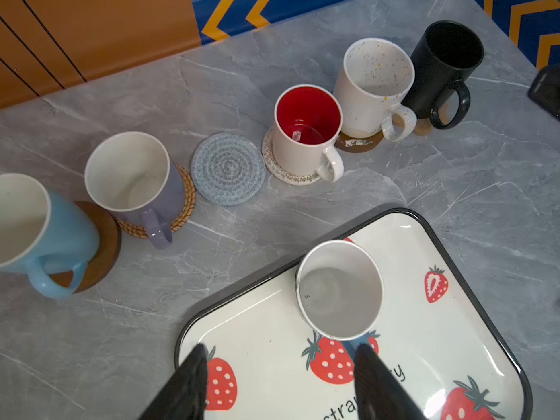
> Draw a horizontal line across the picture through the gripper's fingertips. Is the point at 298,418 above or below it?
The point at 298,418 appears below the gripper's fingertips in the picture.
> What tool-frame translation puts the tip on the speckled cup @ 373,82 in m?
You'd move 0.142 m right, 0.061 m up and 0.373 m forward.
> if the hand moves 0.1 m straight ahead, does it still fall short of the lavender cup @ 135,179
yep
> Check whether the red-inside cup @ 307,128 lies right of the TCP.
yep
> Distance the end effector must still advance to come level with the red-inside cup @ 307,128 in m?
Around 0.348 m forward.
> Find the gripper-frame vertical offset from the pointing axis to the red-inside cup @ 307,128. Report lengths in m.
Shift 0.003 m up to line up.
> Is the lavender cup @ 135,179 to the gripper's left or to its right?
That's left.
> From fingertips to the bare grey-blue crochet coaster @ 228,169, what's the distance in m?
It's 0.320 m.
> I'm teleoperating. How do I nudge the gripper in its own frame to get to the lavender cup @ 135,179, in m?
In the end effector's own frame, reaching the lavender cup @ 135,179 takes a move of 0.189 m left, 0.043 m down and 0.276 m forward.
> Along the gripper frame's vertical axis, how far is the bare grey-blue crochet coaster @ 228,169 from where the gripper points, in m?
The gripper's vertical error to the bare grey-blue crochet coaster @ 228,169, expressed in its own frame, is 0.042 m down.
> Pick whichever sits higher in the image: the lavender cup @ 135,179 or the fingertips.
The lavender cup @ 135,179 is higher in the image.
